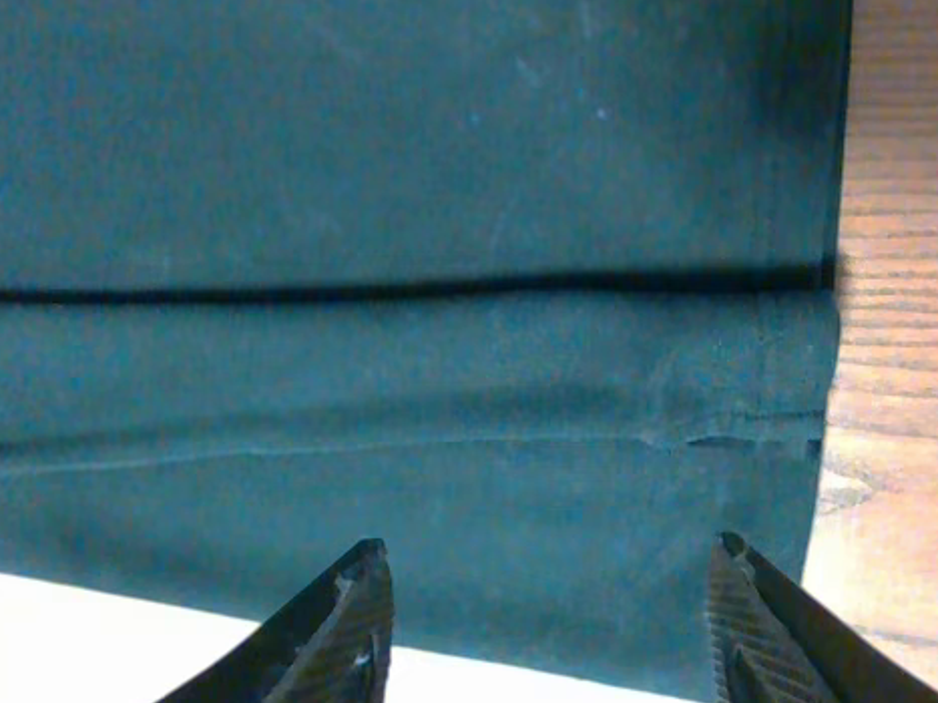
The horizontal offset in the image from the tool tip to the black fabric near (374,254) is 6 cm to the left.
